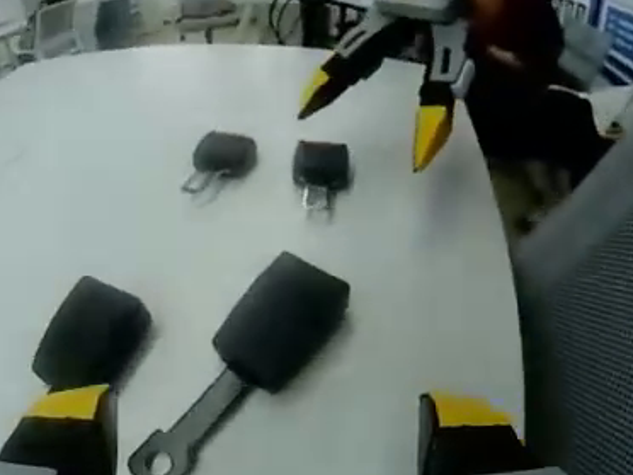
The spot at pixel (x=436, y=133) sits 24.0 centimetres from the camera.
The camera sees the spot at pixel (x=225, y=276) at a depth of 24.6 centimetres.
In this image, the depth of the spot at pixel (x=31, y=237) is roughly 25.3 centimetres.
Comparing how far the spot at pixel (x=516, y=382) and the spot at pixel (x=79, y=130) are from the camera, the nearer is the spot at pixel (x=516, y=382).
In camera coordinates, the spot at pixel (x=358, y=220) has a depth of 29.7 centimetres.
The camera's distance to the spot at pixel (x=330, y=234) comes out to 28.4 centimetres.
